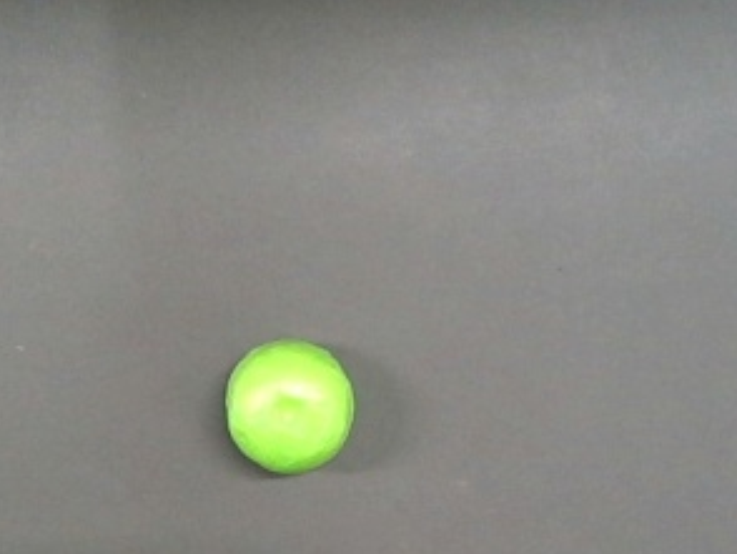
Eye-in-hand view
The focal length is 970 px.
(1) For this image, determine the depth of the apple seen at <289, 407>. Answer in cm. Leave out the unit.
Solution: 53.3
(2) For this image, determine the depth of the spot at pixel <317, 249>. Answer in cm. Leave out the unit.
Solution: 60.8
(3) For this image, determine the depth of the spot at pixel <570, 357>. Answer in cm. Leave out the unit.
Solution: 61.6
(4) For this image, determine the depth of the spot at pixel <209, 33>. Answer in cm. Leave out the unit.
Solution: 60.4
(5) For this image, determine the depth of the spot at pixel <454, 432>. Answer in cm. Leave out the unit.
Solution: 61.3
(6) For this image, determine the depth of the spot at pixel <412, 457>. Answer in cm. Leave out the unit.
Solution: 61.2
